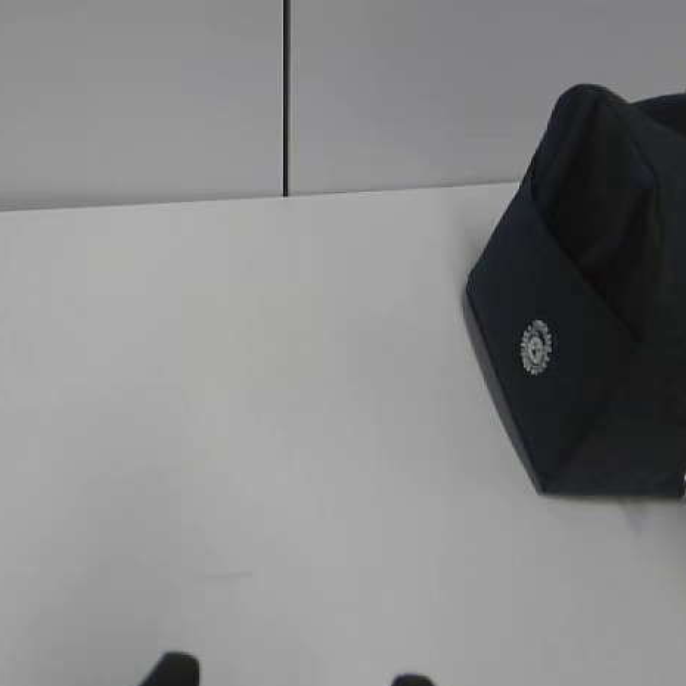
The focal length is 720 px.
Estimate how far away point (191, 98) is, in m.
0.651
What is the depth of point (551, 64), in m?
0.671
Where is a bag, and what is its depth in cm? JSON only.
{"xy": [617, 341], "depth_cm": 36.8}
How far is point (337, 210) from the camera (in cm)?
69.8
